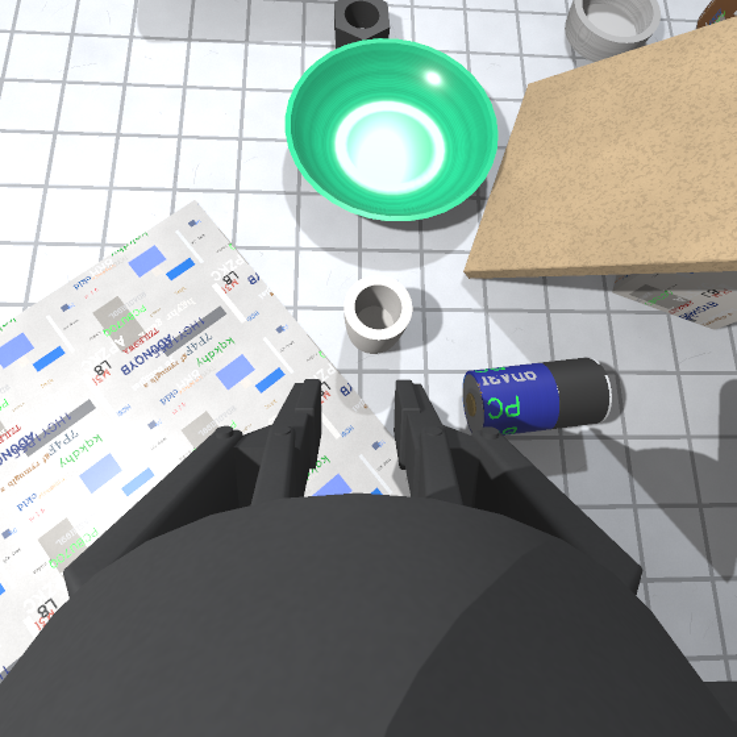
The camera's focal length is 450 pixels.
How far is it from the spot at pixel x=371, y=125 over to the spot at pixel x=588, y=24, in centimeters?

Around 14.9 centimeters

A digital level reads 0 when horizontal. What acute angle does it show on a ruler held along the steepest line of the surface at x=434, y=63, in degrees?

Around 51°

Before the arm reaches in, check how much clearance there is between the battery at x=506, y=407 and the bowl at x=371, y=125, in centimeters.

Around 8.3 centimeters

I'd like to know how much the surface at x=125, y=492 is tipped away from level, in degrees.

Around 0°

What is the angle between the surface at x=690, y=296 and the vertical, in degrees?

Around 0°

